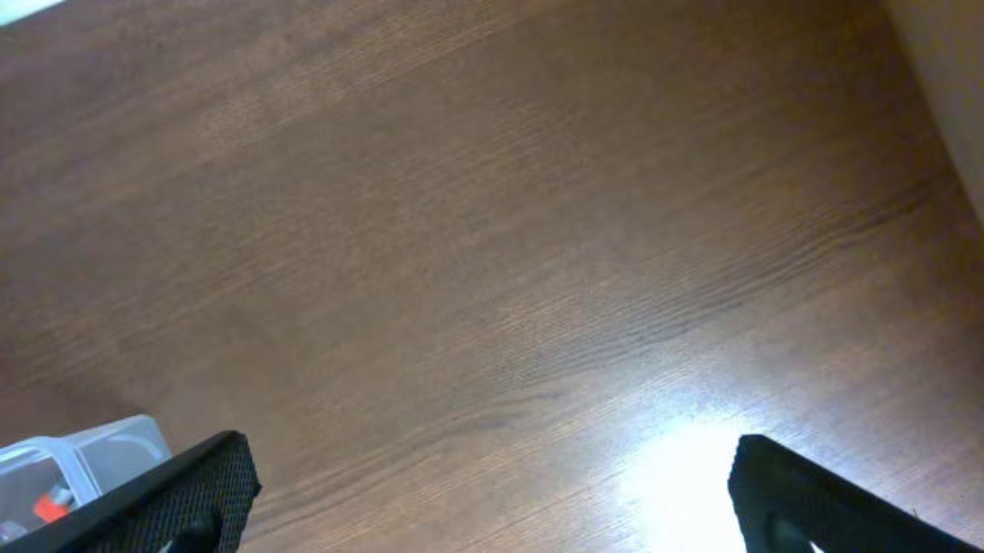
Robot self-check: advance 8 centimeters in gripper direction; still short of the container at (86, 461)? (yes/no)
yes
Is the tool tip left of the container? (yes/no)
no
Tell me whether the container is above or below the gripper axis in the wrist view, and how far. (Unit: cm) Leave out the unit. Positive means up.
-14.3
